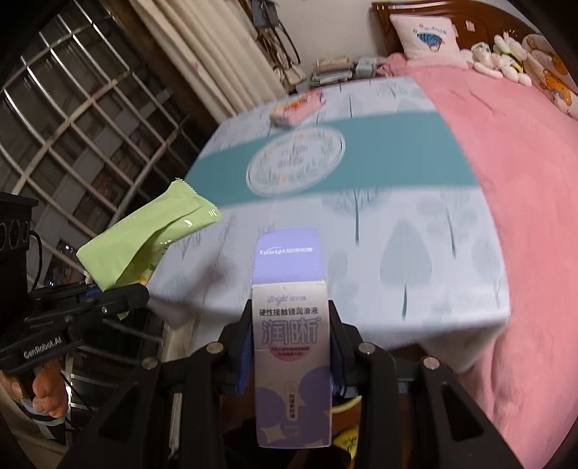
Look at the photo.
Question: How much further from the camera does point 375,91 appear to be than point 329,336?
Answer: Just about 330 millimetres.

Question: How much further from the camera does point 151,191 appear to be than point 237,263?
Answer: Just about 370 millimetres.

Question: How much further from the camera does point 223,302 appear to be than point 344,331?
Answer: Just about 200 millimetres.

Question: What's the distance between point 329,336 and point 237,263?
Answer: It comes to 241 millimetres.

